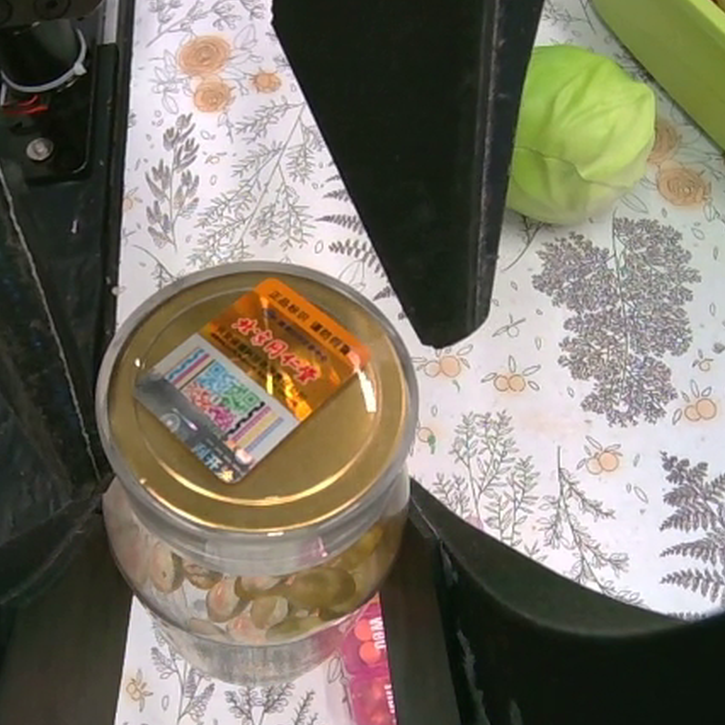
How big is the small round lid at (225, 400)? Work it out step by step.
Real span ≈ 3.9 cm
Endpoints: (97, 400), (416, 400)
Span in the image = 416 − 97 = 319 px
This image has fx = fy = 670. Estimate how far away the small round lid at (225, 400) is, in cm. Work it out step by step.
Distance from the camera = focal length × real span / span in the image = 670 × 3.9 / 319 = 8.2 cm
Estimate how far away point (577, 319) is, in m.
0.374
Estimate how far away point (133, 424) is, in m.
0.079
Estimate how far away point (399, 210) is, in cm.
11.7
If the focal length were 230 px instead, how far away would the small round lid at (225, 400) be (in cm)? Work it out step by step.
Distance from the camera = focal length × real span / span in the image = 230 × 3.9 / 319 = 2.8 cm
